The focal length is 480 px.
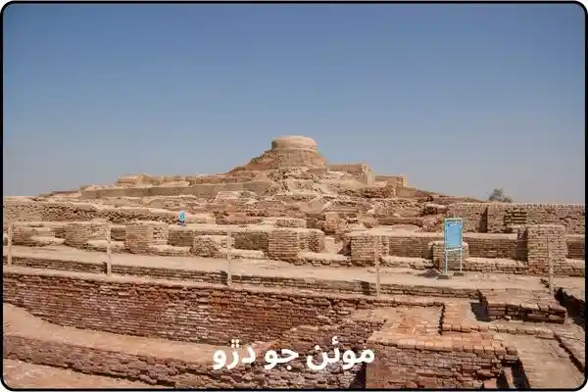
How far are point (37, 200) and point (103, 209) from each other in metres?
4.32

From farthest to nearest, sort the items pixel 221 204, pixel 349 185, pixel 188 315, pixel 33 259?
pixel 349 185
pixel 221 204
pixel 33 259
pixel 188 315

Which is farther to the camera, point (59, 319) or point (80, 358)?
point (59, 319)

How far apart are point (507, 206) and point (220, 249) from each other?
23.7ft

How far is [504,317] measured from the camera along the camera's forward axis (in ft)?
17.7

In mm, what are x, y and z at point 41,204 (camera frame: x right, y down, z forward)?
(-7793, 257, 14953)

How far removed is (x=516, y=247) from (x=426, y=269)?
1.76 m

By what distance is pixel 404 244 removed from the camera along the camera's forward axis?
30.8 ft

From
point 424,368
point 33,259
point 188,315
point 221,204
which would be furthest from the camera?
point 221,204

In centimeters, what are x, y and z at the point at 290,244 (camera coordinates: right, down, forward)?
(-7, 95, 946)

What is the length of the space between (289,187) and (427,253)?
1541 centimetres

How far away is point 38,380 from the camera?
253 inches

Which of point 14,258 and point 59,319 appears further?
point 14,258

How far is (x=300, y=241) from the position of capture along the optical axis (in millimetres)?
9898

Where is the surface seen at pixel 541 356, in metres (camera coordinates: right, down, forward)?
(2.18, 1.41, 4.27)

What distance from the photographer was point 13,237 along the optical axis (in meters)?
12.1

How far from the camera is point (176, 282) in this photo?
304 inches

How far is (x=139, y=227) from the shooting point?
421 inches

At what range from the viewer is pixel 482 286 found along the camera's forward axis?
7113 millimetres

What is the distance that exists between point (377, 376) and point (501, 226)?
28.6 feet

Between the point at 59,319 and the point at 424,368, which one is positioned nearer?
the point at 424,368

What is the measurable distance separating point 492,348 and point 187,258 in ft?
22.8

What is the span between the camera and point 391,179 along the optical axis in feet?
107
